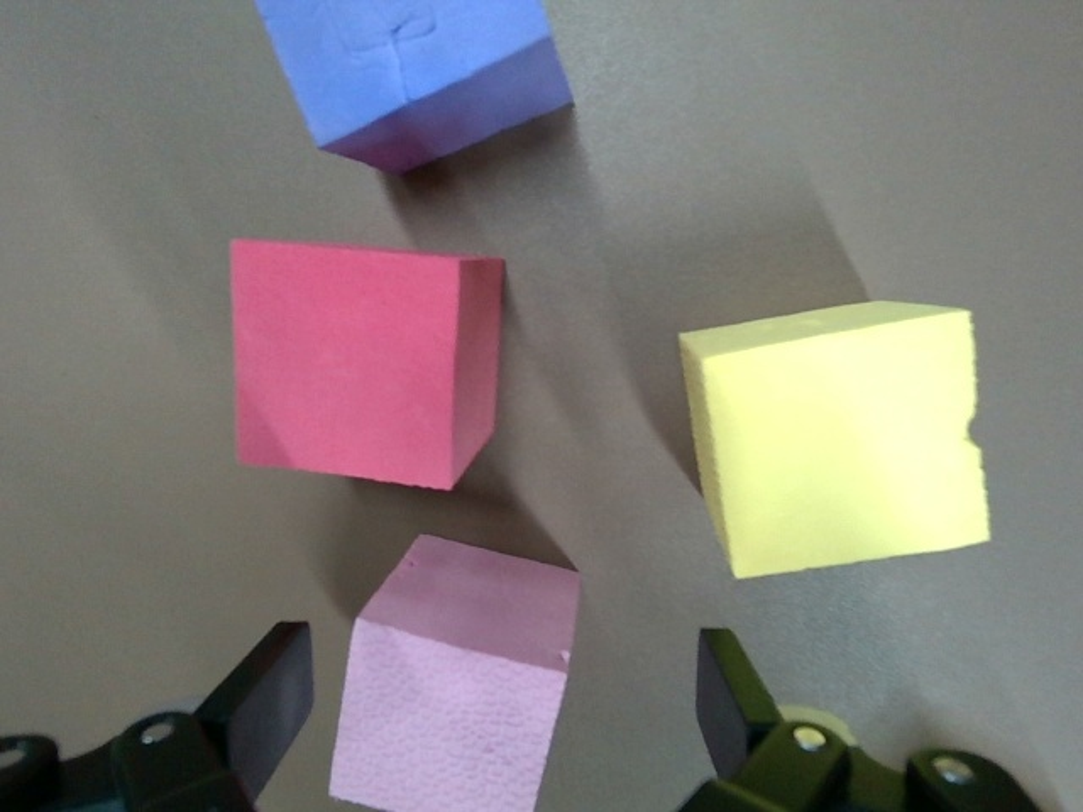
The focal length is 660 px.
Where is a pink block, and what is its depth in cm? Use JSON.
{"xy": [454, 696], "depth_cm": 17.9}
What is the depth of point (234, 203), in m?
0.220
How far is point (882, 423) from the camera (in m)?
0.157
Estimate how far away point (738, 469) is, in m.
0.163
